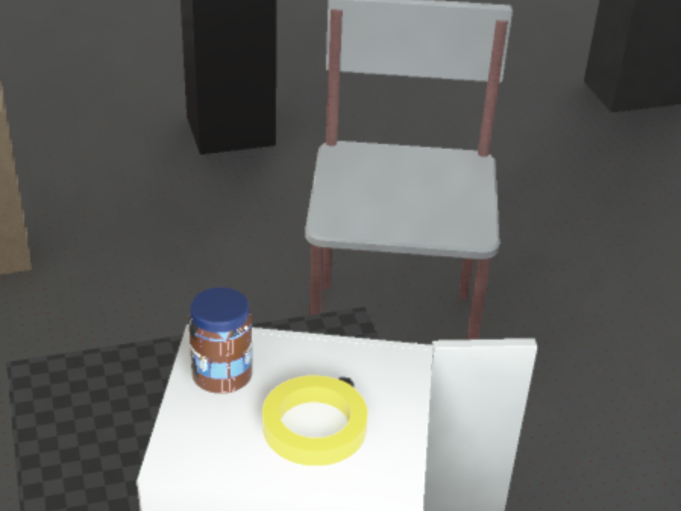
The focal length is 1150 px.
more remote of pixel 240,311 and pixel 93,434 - pixel 93,434
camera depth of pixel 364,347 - 1.33 meters
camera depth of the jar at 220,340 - 1.21 meters
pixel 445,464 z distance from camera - 1.46 meters
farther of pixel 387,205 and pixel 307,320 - pixel 387,205
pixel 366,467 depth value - 1.19 meters
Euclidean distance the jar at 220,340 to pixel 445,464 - 0.41 meters
